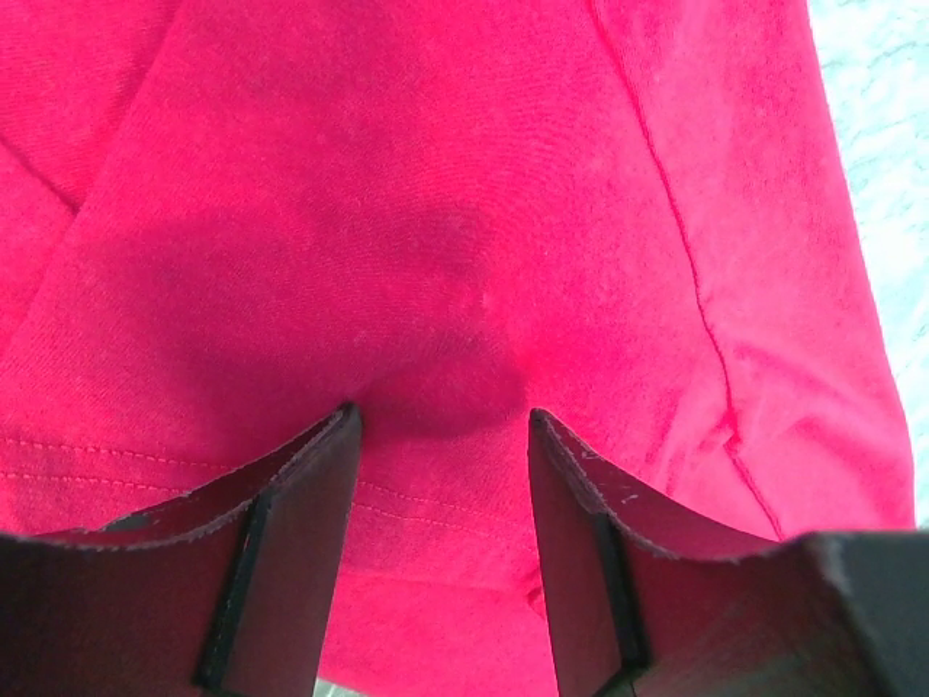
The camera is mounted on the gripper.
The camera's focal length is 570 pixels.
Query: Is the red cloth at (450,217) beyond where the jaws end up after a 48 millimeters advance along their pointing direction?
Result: no
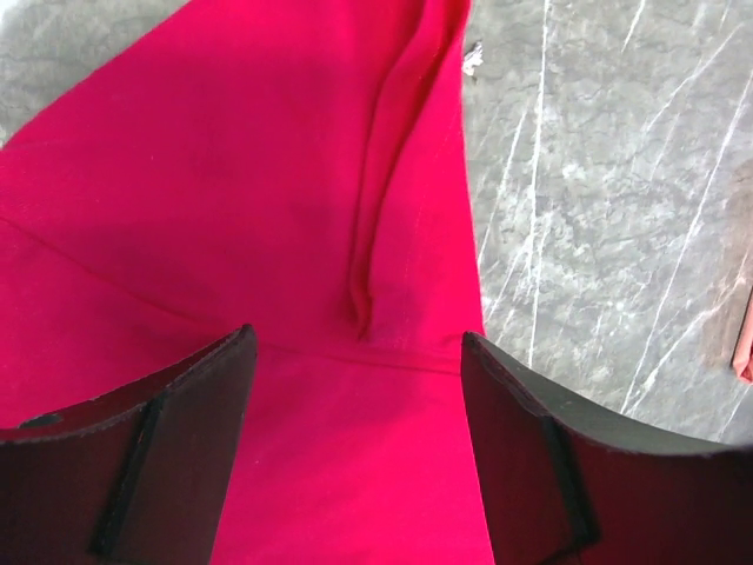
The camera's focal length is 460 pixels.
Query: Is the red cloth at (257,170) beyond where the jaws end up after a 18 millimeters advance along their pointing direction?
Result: yes
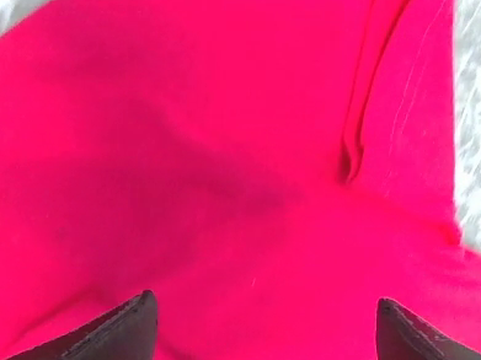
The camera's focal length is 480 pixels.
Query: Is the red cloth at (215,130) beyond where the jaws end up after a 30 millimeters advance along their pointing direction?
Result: yes
